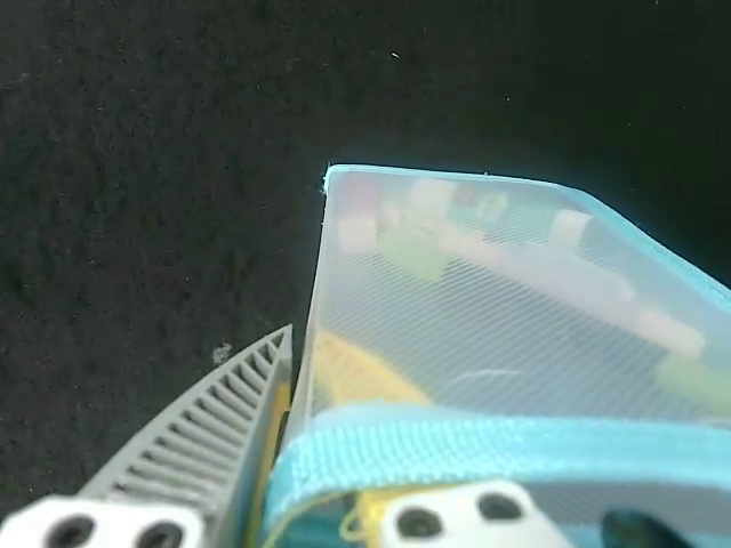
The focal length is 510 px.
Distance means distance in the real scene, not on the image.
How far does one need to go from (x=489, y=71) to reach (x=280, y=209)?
0.550 feet

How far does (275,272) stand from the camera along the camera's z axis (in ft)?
1.10

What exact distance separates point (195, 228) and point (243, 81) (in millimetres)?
109

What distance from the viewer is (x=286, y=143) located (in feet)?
1.15

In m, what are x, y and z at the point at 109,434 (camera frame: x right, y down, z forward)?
(-0.161, 0.100, 0.326)

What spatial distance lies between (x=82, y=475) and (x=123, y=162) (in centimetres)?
20.5

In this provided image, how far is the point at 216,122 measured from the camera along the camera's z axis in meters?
0.36

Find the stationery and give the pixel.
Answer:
(411, 251)

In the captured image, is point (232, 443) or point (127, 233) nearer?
point (232, 443)

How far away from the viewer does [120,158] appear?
356 mm

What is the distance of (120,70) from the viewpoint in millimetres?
367

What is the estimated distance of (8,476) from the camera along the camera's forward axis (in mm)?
326

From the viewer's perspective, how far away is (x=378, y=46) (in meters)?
0.35

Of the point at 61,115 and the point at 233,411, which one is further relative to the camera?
the point at 61,115

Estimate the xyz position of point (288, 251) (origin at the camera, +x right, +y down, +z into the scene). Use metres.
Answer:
(-0.050, -0.016, 0.338)

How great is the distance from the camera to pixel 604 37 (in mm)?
343

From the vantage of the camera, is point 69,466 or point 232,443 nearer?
point 232,443

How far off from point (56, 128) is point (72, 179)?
0.04 m
